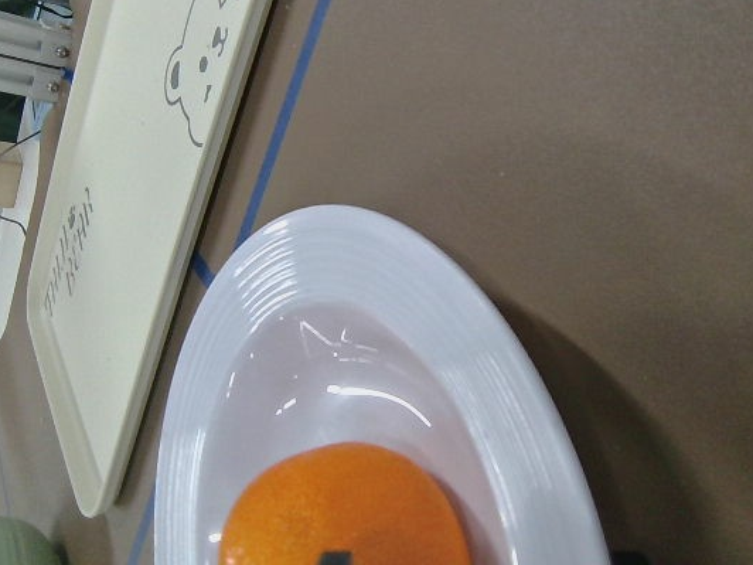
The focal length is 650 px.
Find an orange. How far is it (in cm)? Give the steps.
Position in the image: (351, 501)
Opposite edges: (237, 504), (449, 504)
Apparent span = 449 - 237 = 212 px
Real span ≈ 6.0 cm
Distance = focal length * real span / apparent span = 650 * 6.0 / 212 = 18.4 cm
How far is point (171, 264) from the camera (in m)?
0.34
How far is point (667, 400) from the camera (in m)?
0.15
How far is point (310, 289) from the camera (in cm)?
20.6
